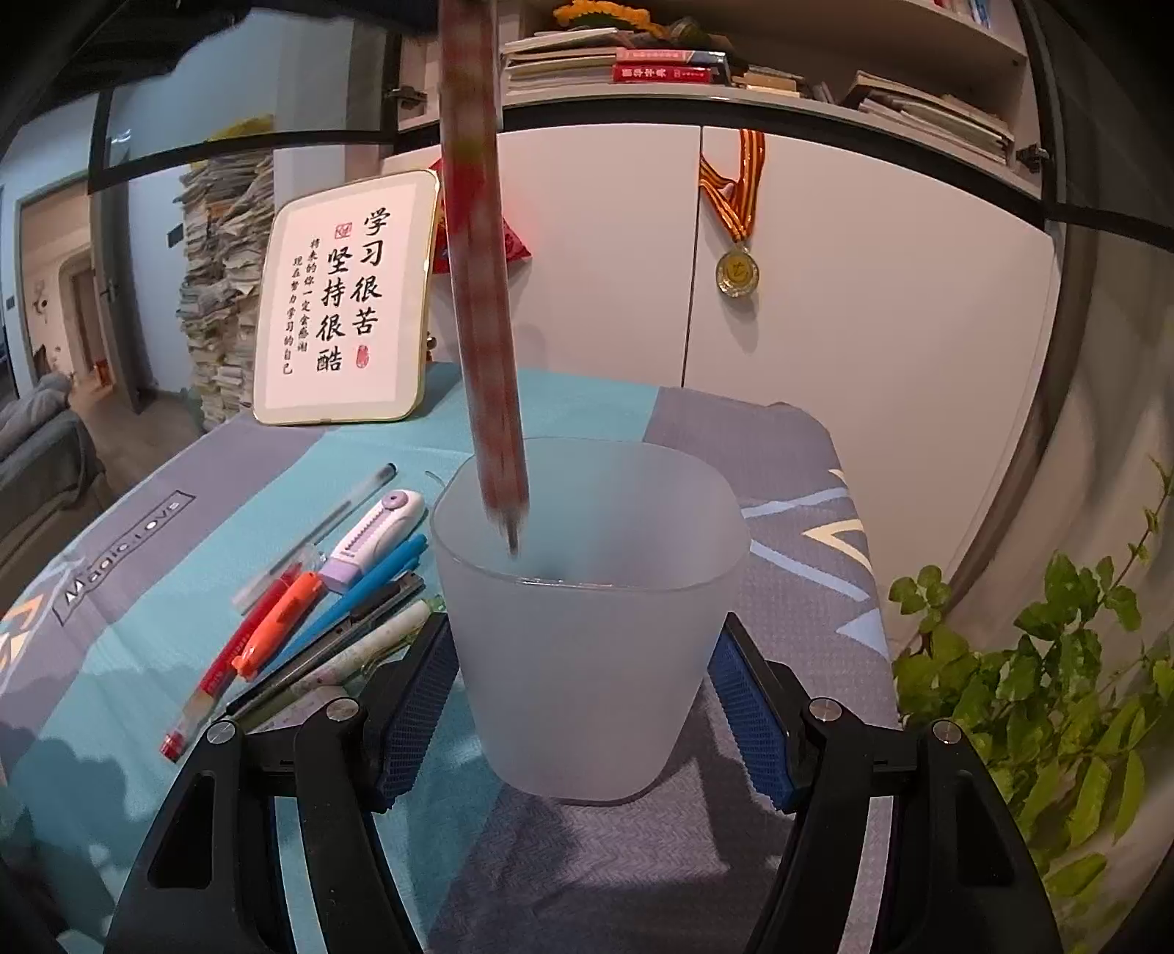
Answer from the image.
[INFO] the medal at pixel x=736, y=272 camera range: 48 centimetres
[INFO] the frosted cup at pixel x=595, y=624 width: 6 centimetres
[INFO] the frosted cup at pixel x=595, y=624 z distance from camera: 8 centimetres
